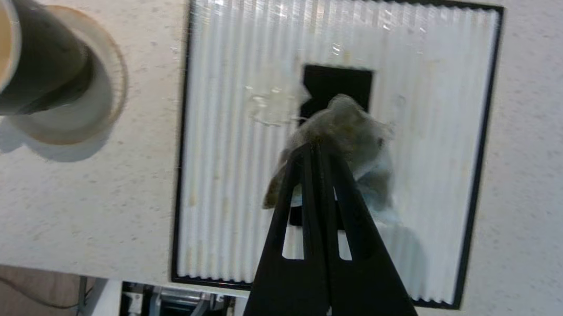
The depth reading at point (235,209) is 27.6 cm.
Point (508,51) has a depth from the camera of 28.9 cm.
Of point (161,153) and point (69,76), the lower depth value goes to point (69,76).
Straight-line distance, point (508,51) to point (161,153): 31.7 cm.
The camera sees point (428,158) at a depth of 26.7 cm.
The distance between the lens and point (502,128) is 29.2 cm.
